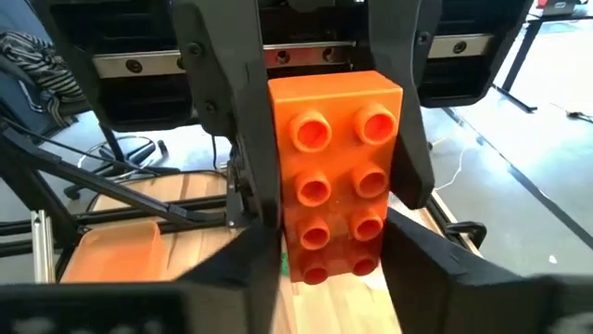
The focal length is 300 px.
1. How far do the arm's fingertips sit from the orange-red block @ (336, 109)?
approximately 46 millimetres
